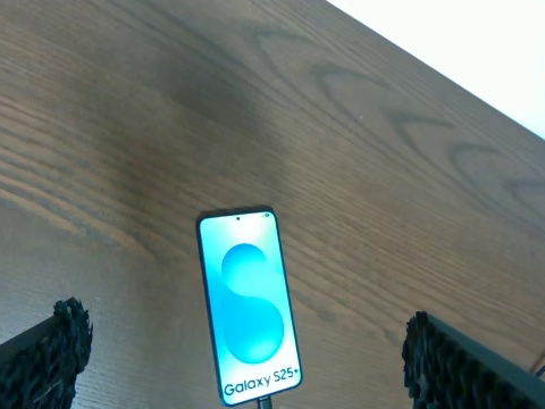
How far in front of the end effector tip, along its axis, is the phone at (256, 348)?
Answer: 15.6 centimeters.
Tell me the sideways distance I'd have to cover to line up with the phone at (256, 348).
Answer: Right 0.8 centimeters.
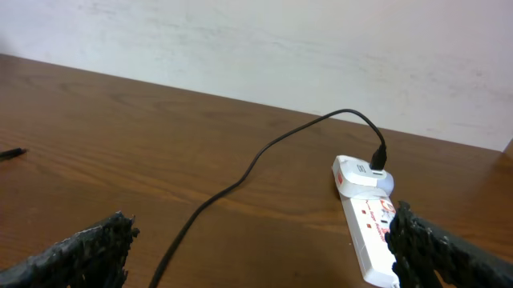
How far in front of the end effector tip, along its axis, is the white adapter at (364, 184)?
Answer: 20.6 centimeters.
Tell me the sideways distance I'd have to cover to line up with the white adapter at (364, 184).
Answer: Right 13.8 centimeters.
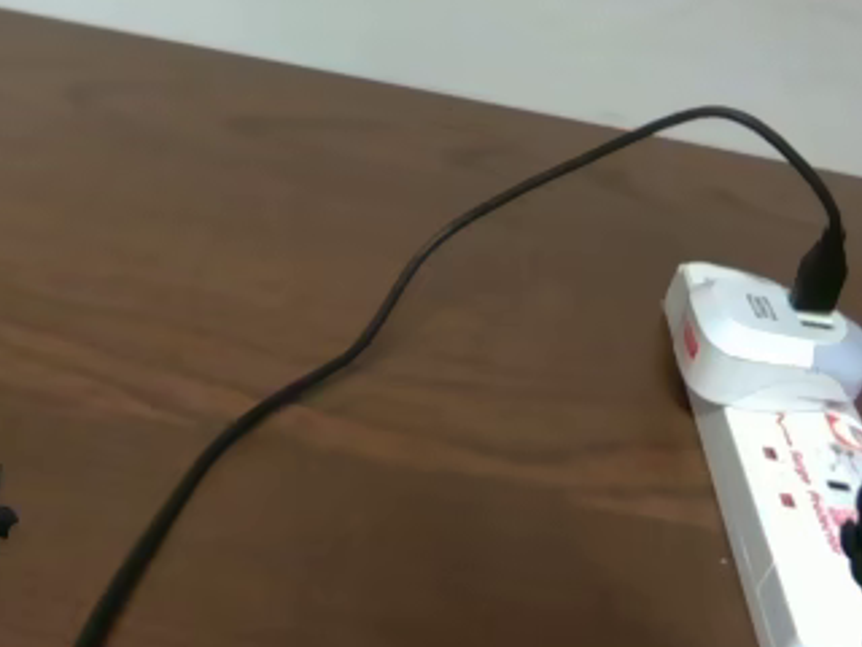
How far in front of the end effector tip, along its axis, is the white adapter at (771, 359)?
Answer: 20.6 centimeters.
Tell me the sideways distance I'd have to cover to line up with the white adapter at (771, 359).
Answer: Right 13.8 centimeters.
